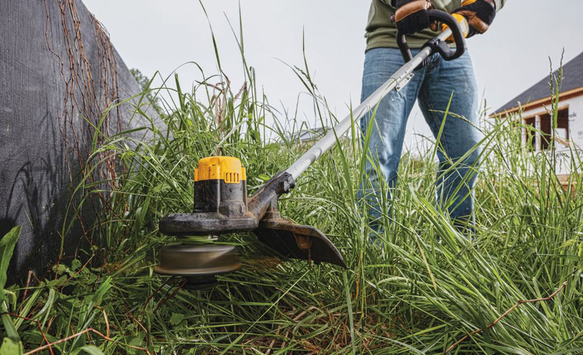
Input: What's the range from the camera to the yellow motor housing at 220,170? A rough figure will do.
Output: 94 centimeters.
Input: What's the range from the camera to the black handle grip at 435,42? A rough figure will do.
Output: 152 centimeters.
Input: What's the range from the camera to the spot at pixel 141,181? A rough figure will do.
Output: 130 centimeters.
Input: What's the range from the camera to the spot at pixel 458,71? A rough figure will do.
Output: 169 centimeters.
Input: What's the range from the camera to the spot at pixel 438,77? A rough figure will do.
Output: 171 centimeters.
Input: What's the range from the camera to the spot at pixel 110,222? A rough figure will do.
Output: 128 centimeters.
